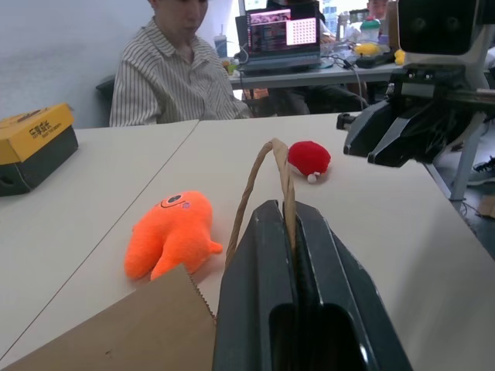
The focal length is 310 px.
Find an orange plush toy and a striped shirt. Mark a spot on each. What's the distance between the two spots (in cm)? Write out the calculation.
Orange plush toy: at (171, 237), depth ≈ 30.0 cm
Striped shirt: at (160, 89), depth ≈ 89.0 cm
Difference in the image plane ≈ 37.7 cm
Depth difference = 89.0 - 30.0 = 59.0 cm
Total distance = sqrt(difference in the image plane^2 + depth difference^2) = sqrt(37.7^2 + 59.0^2) = 70.0 cm
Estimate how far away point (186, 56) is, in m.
0.946
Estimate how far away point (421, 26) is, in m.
0.181
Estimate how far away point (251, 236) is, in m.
0.072
